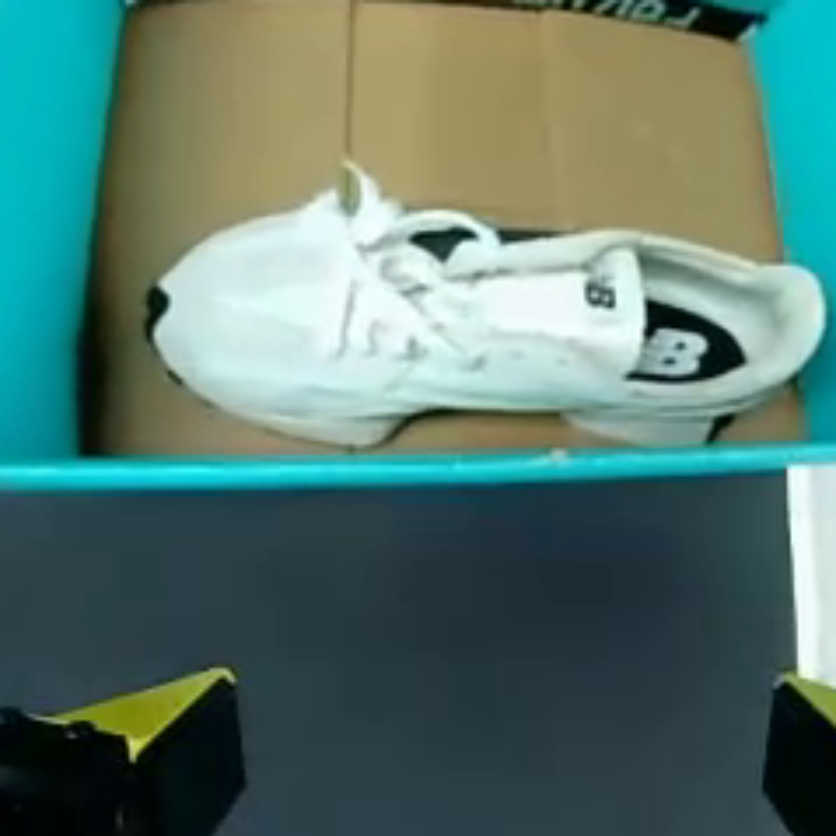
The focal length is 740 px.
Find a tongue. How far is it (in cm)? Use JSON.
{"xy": [592, 302], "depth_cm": 28.0}
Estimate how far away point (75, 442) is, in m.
0.315
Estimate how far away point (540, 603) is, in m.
0.374
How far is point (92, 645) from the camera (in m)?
0.323
